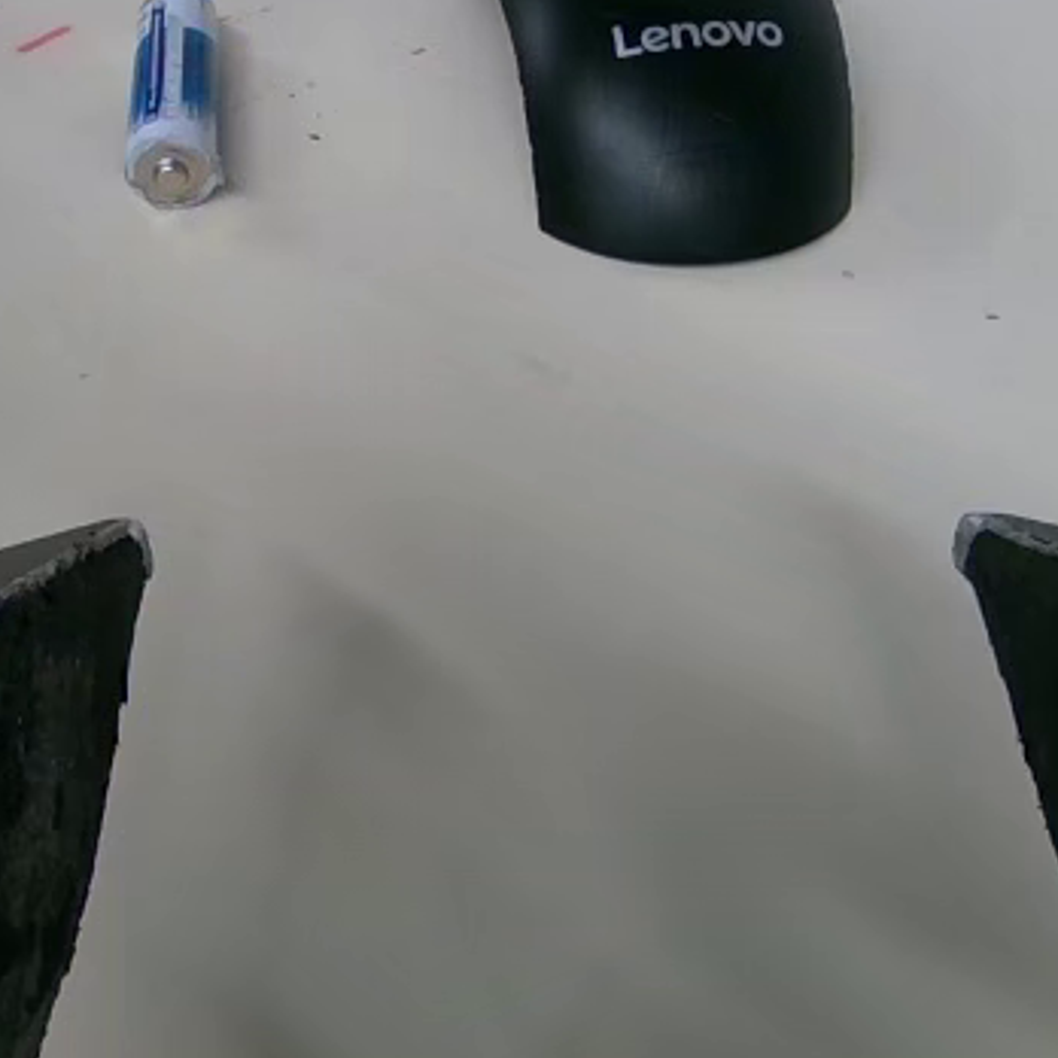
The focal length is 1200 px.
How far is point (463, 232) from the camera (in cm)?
18.8
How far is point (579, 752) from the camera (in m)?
0.129
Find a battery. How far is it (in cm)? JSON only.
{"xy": [177, 89], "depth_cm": 18.2}
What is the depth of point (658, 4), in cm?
17.9
